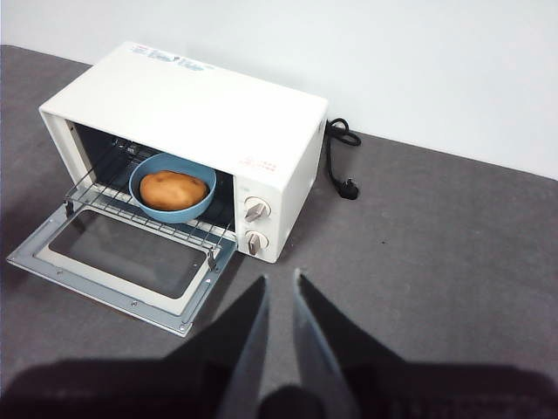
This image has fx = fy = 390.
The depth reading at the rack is 65 centimeters.
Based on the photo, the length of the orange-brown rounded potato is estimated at 9 centimeters.
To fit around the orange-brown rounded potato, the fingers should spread 5 centimeters.
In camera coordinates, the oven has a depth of 56 centimeters.
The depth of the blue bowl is 57 centimeters.
